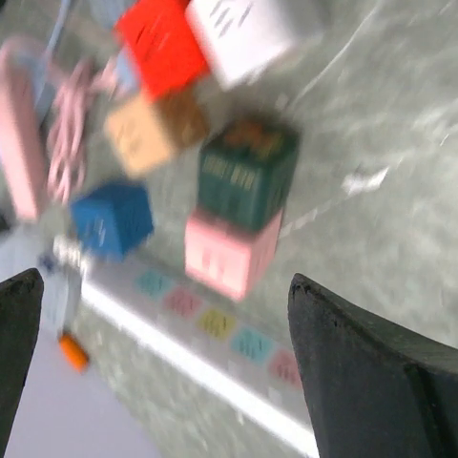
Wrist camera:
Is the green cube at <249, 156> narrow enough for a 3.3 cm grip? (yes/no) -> no
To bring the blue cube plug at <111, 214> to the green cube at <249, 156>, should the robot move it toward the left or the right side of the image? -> right
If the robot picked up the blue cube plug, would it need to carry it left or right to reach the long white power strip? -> right
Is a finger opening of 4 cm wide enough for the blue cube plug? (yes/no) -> no
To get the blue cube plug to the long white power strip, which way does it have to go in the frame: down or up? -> down
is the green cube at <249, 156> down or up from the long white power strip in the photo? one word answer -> up
